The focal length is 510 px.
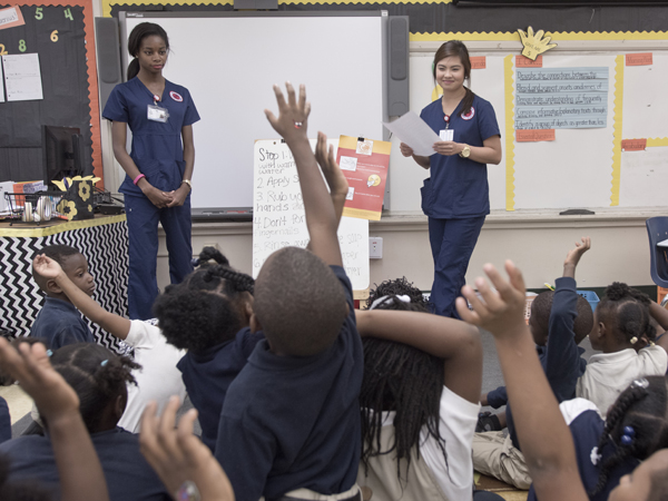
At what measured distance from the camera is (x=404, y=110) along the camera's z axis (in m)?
3.36

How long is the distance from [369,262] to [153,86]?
1.63 meters

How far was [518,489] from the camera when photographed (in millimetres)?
1542

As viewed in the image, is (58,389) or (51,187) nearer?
(58,389)

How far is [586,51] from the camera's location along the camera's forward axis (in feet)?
11.3

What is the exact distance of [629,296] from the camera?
61.1 inches

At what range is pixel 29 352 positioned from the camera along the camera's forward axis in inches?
23.6

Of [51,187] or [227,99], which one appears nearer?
[51,187]

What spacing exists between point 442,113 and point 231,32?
5.03 feet

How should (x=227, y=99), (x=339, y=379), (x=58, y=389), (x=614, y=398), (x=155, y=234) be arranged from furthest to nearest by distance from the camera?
(x=227, y=99) > (x=155, y=234) > (x=614, y=398) > (x=339, y=379) > (x=58, y=389)

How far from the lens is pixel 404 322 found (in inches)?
36.7

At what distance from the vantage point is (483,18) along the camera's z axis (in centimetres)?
337

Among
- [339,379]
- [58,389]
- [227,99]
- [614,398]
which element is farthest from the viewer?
[227,99]

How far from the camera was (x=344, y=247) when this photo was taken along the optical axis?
3.19 m

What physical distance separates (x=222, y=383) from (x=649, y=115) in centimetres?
372

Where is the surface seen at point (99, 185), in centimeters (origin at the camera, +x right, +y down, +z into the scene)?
(-154, -43, 338)

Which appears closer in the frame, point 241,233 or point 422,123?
point 422,123

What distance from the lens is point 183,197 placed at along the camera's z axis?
8.64 feet

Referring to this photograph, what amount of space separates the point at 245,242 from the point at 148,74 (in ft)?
3.97

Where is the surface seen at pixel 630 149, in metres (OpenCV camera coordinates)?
(2.05, -0.70, 3.55)

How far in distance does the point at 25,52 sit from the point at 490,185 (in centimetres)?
314

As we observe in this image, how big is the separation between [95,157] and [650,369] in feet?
10.7

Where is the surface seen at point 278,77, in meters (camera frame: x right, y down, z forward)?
(-0.36, -1.12, 3.33)
